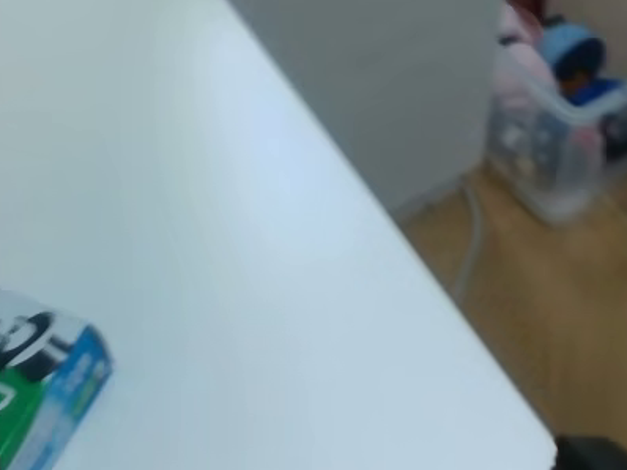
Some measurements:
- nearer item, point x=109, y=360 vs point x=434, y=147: Point x=109, y=360
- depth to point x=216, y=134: 574 mm
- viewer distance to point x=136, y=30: 634 mm
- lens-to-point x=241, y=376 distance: 471 mm
